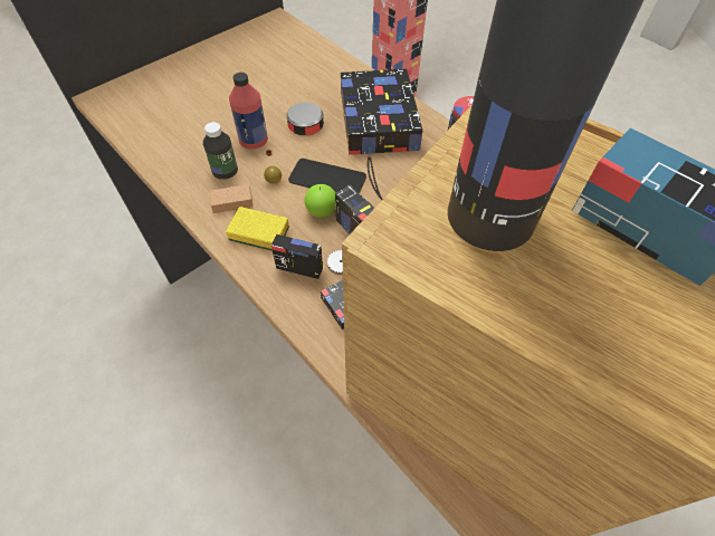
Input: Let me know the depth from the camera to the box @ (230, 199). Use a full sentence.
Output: In camera coordinates, the box @ (230, 199) has a depth of 40.1 inches.
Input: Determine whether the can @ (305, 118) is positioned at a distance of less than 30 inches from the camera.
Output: no
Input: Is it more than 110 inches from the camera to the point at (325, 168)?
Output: no
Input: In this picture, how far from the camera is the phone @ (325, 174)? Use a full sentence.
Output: Seen from the camera, the phone @ (325, 174) lies at a depth of 42.6 inches.
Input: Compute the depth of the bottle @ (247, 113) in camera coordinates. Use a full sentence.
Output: The photo places the bottle @ (247, 113) at a depth of 41.6 inches.
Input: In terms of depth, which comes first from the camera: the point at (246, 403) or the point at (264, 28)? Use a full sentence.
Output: The nearer to the camera, of the point at (246, 403) and the point at (264, 28), is the point at (264, 28).
